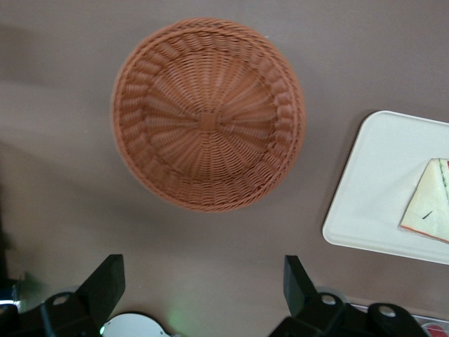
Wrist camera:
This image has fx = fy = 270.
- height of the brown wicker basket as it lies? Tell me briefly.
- I'd say 2.4 inches.
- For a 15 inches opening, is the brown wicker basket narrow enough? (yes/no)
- Yes
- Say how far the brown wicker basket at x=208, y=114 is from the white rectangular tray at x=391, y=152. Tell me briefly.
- Roughly 12.7 inches in a straight line.
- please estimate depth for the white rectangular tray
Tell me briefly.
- 18.5 inches or so.
